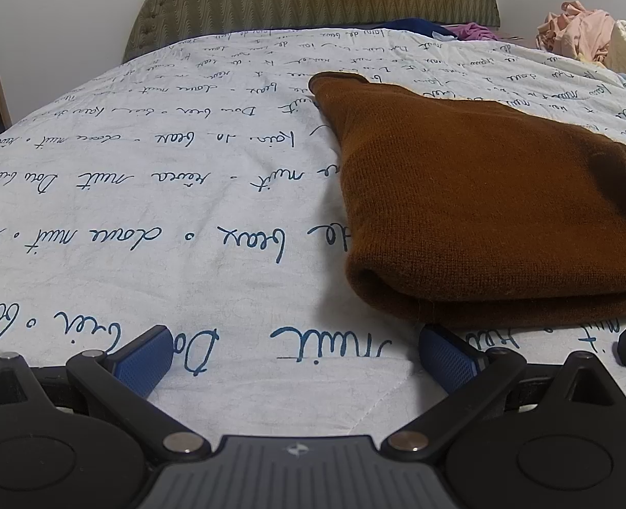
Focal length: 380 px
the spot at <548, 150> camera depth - 20cm
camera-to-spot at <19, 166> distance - 25cm
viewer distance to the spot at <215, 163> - 26cm
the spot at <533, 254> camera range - 14cm
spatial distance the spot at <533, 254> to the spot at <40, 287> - 23cm
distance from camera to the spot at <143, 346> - 11cm
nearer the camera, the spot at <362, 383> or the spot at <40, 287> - The spot at <362, 383>
